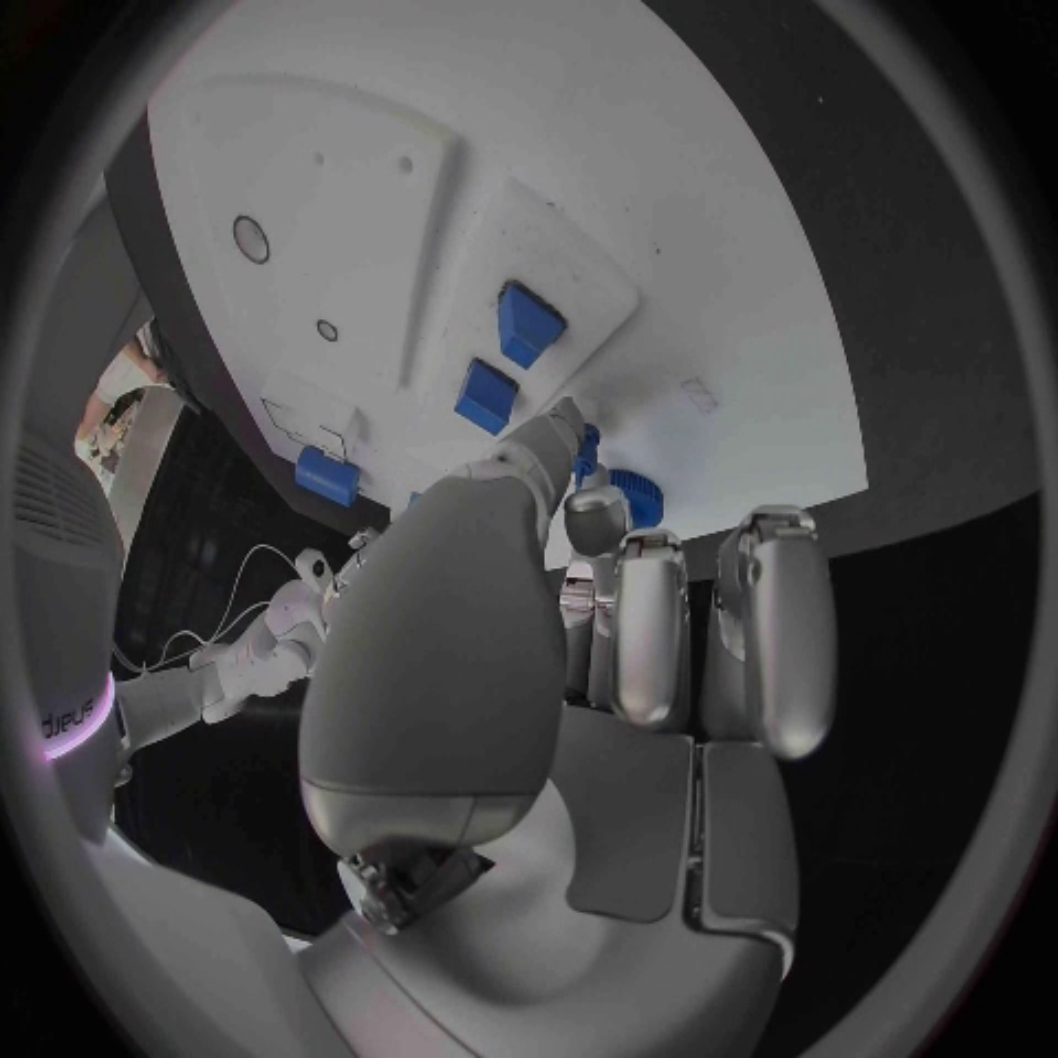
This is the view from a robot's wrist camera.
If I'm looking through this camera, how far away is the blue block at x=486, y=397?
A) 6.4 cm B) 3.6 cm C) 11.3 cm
C
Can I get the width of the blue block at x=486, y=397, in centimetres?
2.2 cm
